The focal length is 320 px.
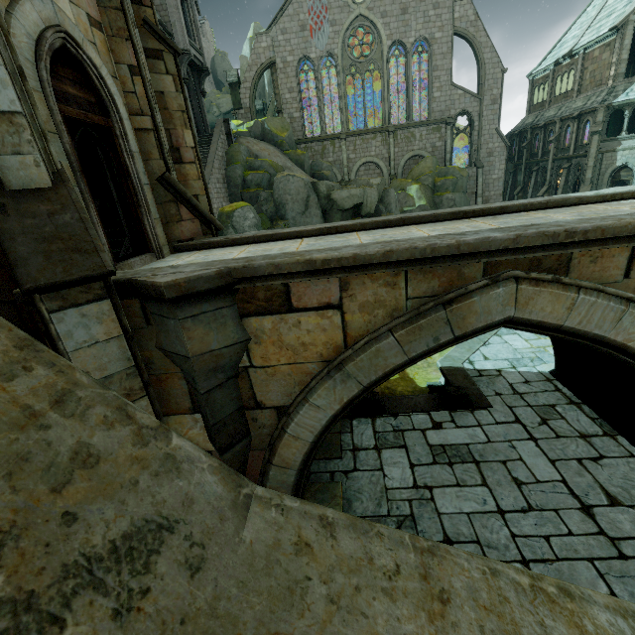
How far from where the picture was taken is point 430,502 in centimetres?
619

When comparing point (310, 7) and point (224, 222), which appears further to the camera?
point (310, 7)

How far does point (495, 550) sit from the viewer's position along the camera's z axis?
529 cm

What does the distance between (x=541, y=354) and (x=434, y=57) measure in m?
32.9

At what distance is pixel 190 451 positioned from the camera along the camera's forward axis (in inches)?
40.2

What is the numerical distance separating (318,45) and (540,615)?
39728mm

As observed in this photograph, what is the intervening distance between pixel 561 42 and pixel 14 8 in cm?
4923

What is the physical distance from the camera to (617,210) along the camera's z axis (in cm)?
608

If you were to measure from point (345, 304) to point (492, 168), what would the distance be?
37262mm

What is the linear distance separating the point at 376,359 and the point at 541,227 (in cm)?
290

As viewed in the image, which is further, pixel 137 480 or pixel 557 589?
pixel 557 589

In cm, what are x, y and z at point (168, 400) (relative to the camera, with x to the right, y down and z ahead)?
(-263, 146, 559)

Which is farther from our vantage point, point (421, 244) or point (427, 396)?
point (427, 396)

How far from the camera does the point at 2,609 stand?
554mm

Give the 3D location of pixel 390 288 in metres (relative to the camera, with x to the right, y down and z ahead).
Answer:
(1.06, -0.43, 4.63)

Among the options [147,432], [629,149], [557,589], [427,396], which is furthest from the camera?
[629,149]

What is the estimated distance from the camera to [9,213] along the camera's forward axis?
3.85 metres

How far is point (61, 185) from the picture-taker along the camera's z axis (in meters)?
4.28

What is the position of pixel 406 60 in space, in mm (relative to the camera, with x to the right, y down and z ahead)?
(8513, -24683, 30438)

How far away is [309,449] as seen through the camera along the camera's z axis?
5.74 m

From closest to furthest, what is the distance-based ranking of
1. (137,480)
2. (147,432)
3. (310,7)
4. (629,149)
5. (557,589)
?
(137,480) < (147,432) < (557,589) < (629,149) < (310,7)

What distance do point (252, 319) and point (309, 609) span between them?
4.26 m

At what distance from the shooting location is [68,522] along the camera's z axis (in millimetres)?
695
